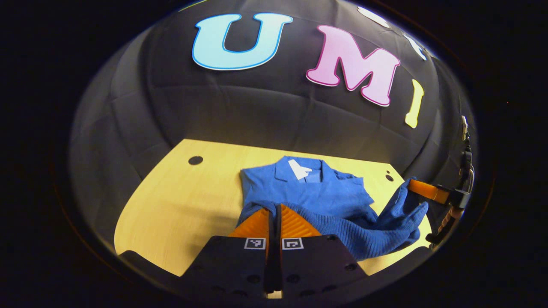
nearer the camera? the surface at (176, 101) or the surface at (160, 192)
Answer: the surface at (160, 192)
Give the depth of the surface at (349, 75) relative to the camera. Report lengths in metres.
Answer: about 0.34 metres
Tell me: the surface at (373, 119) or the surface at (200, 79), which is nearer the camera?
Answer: the surface at (200, 79)
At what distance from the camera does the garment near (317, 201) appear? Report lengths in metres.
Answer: about 0.34 metres
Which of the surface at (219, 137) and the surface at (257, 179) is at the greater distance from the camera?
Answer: the surface at (219, 137)
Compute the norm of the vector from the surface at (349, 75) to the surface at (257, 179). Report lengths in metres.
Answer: about 0.50 metres
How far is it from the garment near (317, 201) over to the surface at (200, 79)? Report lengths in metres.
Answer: about 0.59 metres
